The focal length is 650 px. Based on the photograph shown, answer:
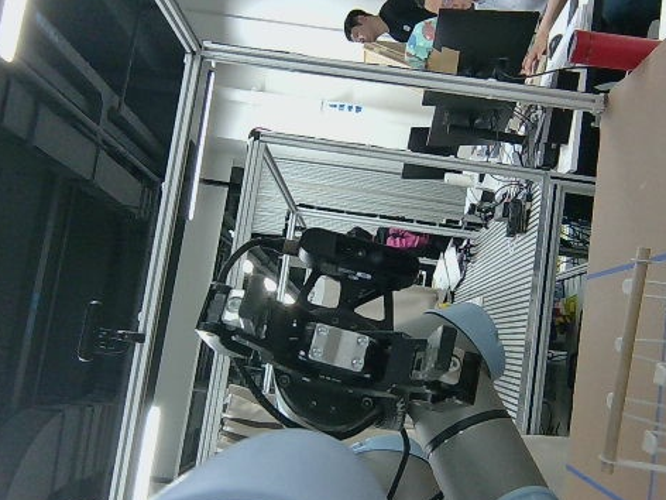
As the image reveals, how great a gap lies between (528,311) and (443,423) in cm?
147.2

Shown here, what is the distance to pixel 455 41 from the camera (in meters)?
2.10

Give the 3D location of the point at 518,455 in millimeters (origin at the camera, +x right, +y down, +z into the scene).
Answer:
(141, 156, 487)

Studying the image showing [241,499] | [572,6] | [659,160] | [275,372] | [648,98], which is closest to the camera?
[241,499]

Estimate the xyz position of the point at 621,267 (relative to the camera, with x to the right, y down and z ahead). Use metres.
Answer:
(0.531, 0.032, 1.182)

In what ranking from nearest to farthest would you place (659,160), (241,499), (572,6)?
1. (241,499)
2. (659,160)
3. (572,6)

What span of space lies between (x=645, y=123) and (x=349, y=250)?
931mm

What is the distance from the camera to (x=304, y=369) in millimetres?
416

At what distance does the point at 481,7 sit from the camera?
270.0 cm

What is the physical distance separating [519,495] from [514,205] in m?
1.79

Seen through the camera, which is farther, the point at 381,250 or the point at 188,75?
the point at 188,75

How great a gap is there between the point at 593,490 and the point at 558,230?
93.7 cm

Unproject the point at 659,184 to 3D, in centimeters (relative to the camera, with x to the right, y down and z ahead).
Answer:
(54.0, -10.9, 106.3)

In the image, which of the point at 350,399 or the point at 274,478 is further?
the point at 350,399

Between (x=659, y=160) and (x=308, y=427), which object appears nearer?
(x=308, y=427)

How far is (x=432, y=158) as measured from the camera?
6.544 feet

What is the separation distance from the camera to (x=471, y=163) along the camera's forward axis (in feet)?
6.49

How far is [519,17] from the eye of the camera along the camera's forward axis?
2.02 meters

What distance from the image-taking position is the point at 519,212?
7.013 feet

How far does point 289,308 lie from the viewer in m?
0.42

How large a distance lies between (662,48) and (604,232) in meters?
0.36

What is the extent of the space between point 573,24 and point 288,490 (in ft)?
7.29

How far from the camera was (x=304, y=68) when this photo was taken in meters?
1.43
